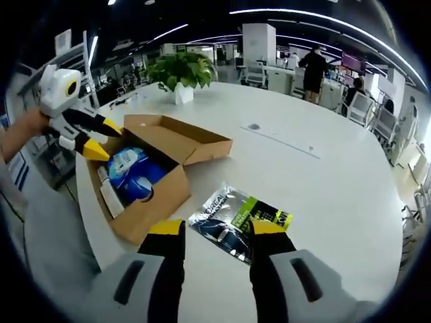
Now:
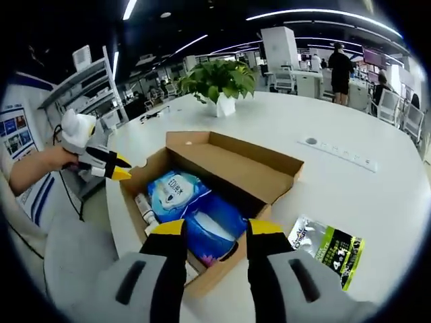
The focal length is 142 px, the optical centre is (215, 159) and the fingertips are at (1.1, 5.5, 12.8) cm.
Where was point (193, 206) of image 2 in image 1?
[134, 169]
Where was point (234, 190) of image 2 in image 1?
[165, 158]
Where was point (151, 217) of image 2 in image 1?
[107, 182]
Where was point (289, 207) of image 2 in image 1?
[214, 176]
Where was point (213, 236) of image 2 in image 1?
[143, 188]
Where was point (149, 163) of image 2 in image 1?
[109, 140]
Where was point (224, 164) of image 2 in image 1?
[164, 140]
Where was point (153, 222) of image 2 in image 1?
[107, 184]
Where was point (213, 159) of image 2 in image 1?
[158, 136]
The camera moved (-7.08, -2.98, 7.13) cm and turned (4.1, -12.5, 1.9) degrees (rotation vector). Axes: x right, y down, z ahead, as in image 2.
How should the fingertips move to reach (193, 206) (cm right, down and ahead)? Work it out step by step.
Same point in image 1: (134, 169)
Lens distortion: noticeable, but triangulation still works here
With the camera's turn undone = (134, 169) rotated by (-4.1, 12.5, -1.9) degrees = (171, 180)
Disparity in y = 180 - 206 = -26 px
Pixels from centre = 180 - 159 = 21 px
Depth = (focal length * move down - pixels from centre * move ahead) / disparity = (142 * (-2.98) - 21 * 7.13) / (-26) = (-423.16 - 149.73) / (-26) = -572.89 / (-26) = 22.0 cm
Right of the camera ~ -3.6 cm
Down from the camera ~ 7.7 cm
Offset = (right, down, depth) - fingertips = (-3.6, 7.7, 22.0) - (1.1, 5.5, 12.8) = (-4.7, 2.2, 9.2) cm
Is that point where the fingertips would close? no
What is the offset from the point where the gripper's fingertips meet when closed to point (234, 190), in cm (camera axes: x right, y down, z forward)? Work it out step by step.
Same point in image 1: (165, 158)
Lens distortion: too large to triangulate
Depth ~ 20.5 cm
Right of the camera ~ 2.7 cm
Down from the camera ~ 4.7 cm
Offset = (right, down, depth) - fingertips = (2.7, 4.7, 20.5) - (1.1, 5.5, 12.8) = (1.6, -0.8, 7.7) cm
Is that point where the fingertips would close? no
